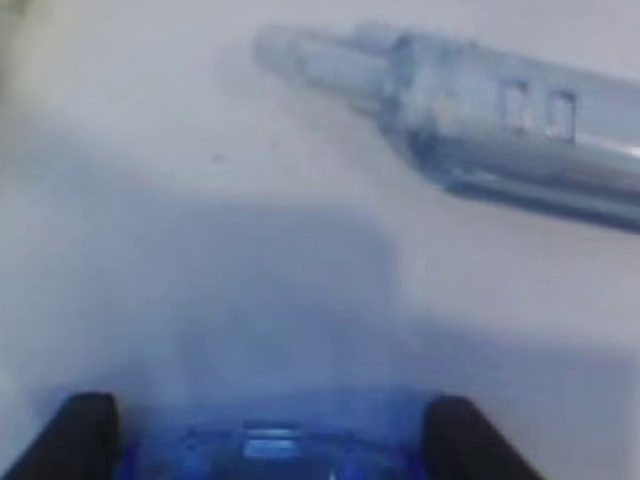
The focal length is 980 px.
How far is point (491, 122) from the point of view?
10.2 centimetres

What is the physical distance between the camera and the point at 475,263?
0.380ft

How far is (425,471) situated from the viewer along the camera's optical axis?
0.362 ft

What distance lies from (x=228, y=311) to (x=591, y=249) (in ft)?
0.140

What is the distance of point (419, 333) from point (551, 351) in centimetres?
1.6

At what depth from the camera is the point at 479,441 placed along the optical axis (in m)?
0.106

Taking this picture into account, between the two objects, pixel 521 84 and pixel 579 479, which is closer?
pixel 521 84

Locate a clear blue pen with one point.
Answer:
(589, 140)

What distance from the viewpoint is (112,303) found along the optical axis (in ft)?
0.379

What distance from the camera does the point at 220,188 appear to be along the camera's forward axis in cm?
11.2

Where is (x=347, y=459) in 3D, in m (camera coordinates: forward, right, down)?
(0.107, 0.003, 0.024)

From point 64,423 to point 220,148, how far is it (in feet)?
0.115

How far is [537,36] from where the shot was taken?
0.108 m

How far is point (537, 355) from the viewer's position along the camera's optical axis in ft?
0.392

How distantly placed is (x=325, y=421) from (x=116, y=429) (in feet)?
0.084

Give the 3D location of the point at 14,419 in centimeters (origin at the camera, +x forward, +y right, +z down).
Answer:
(12.0, -3.8, 2.2)
